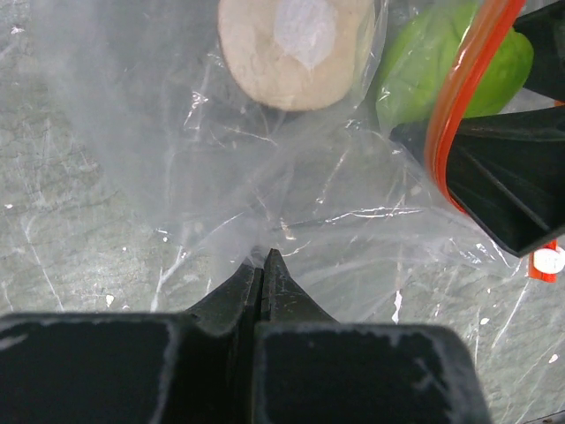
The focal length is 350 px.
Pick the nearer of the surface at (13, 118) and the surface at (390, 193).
the surface at (13, 118)

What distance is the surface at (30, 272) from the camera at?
around 18.7 cm

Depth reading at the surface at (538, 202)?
around 13.6 cm

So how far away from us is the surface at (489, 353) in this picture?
around 30.0 cm

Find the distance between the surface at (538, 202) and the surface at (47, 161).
around 22.6 cm

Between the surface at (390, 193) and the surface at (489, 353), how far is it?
around 18.8 cm

